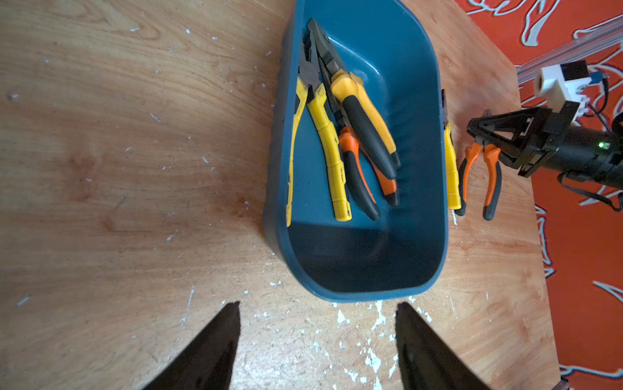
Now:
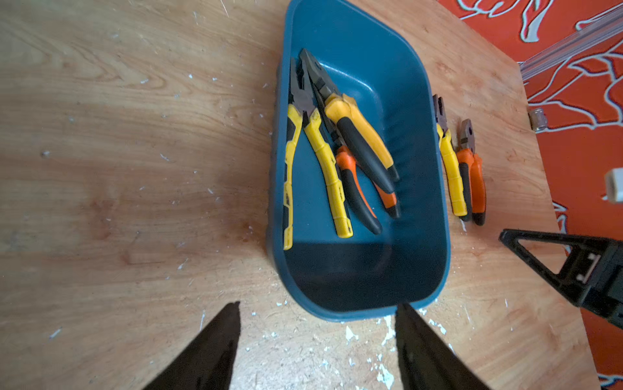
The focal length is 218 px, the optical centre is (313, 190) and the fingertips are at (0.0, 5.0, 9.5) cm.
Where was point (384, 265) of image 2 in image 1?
[380, 252]
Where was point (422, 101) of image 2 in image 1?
[428, 90]
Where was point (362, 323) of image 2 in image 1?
[354, 307]
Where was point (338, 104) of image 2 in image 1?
[345, 81]
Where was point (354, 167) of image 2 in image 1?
[357, 150]
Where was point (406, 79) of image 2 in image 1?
[415, 64]
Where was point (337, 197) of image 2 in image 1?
[338, 179]
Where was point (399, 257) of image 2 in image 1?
[395, 245]
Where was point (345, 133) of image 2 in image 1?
[350, 113]
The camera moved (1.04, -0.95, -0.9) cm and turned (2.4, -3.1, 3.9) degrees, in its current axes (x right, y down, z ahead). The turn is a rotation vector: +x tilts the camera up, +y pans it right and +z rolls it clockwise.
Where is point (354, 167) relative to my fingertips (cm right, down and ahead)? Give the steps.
Same point in image 1: (357, 150)
Lens distortion: small, but non-square pixels can throw off triangulation
Depth: about 22.2 cm
Right of the camera: about 4.2 cm
Down from the camera: about -2.1 cm
From the fingertips = (right, down, depth) - fingertips = (4.2, -2.1, 22.2) - (0.0, 5.0, 9.5) = (4.2, -7.1, 12.7) cm
Would closing now pinch that exact spot? no
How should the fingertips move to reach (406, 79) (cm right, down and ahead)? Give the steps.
Same point in image 1: (415, 64)
Lens distortion: small
Without the rotation = (415, 64) rotated by (-2.4, 3.1, -3.9) degrees = (418, 66)
Disparity in y = 66 - 79 = -13 px
Pixels from centre = 66 - 190 = -124 px
Depth = (focal length * move down - pixels from centre * move ahead) / disparity = (218 * (-0.95) - (-124) * (-0.9)) / (-13) = (-207.1 - 111.6) / (-13) = -318.7 / (-13) = 24.5 cm
Right of the camera: about 10.4 cm
Down from the camera: about -11.6 cm
From the fingertips = (right, down, depth) - fingertips = (10.4, -11.6, 24.5) - (0.0, 5.0, 9.5) = (10.4, -16.6, 15.0) cm
Would closing now pinch that exact spot? no
